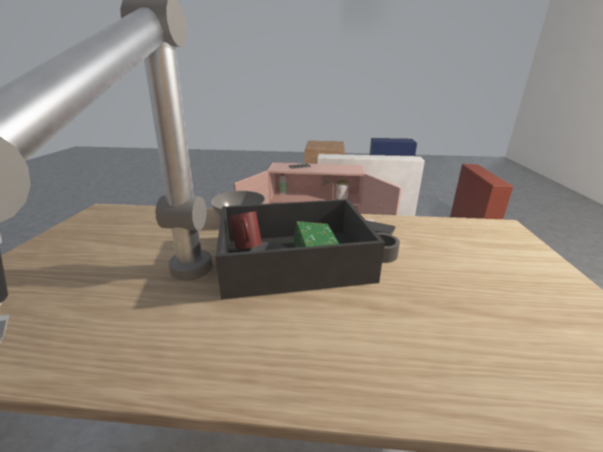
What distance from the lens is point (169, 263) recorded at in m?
0.838

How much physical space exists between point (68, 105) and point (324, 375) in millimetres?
561

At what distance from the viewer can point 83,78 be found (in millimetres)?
415

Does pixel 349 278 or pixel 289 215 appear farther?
pixel 289 215

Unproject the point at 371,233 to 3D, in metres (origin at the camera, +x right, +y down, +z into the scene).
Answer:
(0.182, 0.020, 0.815)

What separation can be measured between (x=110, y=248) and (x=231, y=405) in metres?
0.694

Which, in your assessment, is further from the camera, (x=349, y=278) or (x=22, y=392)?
(x=349, y=278)

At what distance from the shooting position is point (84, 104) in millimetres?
419

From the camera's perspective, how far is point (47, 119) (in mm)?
361

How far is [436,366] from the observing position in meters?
0.586

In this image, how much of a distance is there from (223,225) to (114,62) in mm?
451

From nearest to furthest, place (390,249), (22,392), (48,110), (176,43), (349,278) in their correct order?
(48,110), (22,392), (176,43), (349,278), (390,249)

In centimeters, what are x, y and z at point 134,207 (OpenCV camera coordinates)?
(-67.1, -7.4, 127.1)

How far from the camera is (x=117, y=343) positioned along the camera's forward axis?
0.634 m

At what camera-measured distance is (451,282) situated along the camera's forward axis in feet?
2.695

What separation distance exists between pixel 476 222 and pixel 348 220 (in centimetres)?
51.5

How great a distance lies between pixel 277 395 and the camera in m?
0.533
